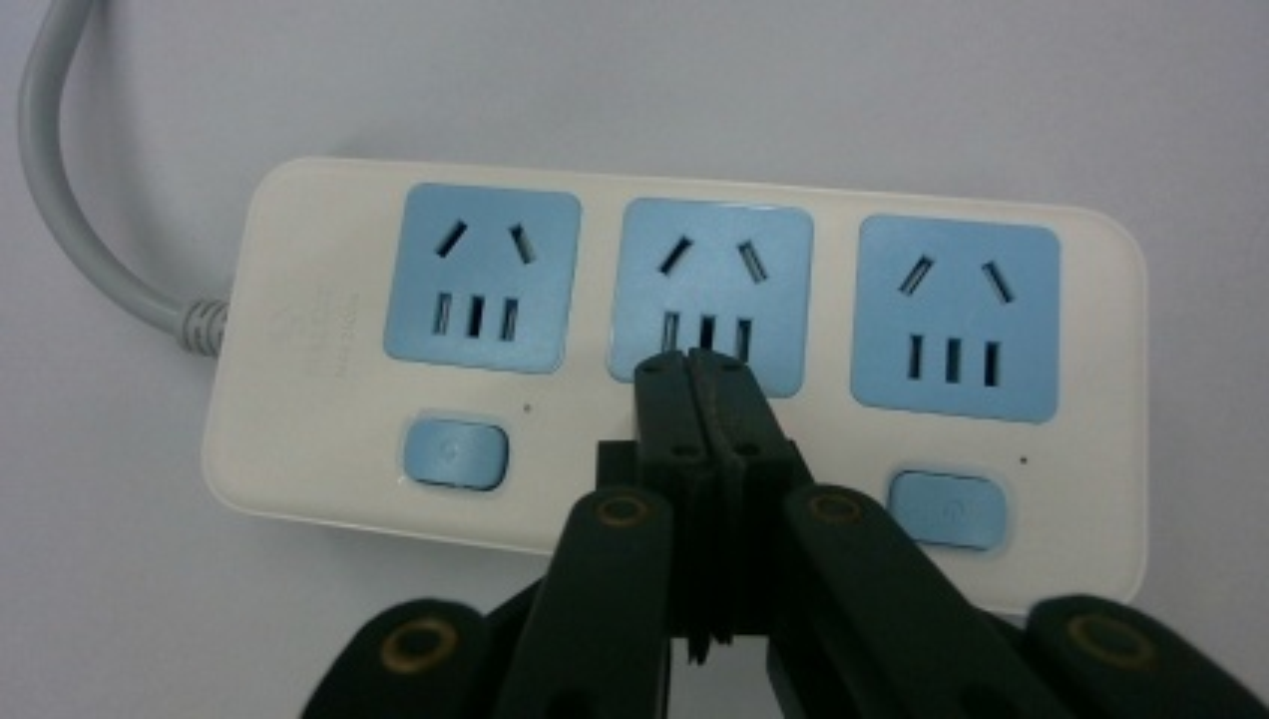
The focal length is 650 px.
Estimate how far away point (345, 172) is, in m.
0.127
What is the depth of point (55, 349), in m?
0.159
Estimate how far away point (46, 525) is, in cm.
15.2
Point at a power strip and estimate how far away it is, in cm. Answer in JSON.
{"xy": [459, 295], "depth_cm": 12.0}
